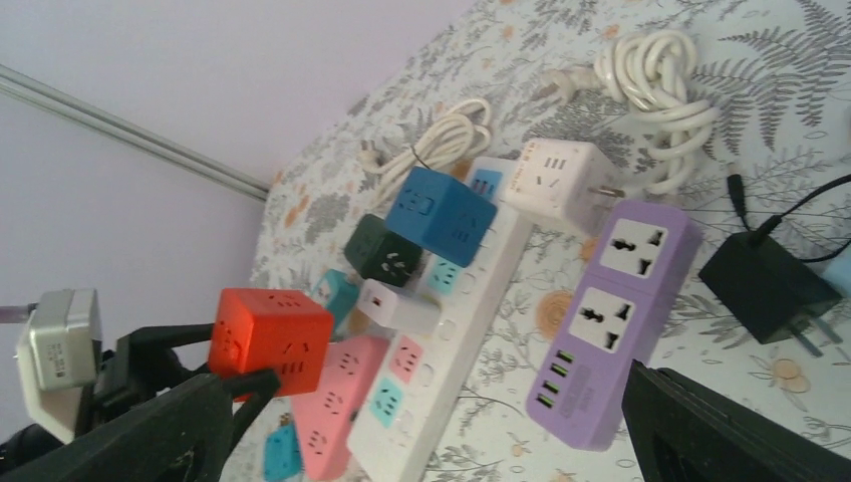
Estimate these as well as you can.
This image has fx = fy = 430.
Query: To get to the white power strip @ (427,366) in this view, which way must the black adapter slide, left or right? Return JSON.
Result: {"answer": "left"}
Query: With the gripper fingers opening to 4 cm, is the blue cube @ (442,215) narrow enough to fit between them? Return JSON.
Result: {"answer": false}
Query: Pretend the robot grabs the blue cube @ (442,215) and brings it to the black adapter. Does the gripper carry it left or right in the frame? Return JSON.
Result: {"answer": "right"}
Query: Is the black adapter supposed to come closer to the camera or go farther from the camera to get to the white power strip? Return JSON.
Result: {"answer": "farther"}
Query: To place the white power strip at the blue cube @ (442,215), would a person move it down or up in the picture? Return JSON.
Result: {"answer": "up"}
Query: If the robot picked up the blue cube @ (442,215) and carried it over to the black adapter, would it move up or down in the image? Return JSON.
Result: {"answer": "down"}
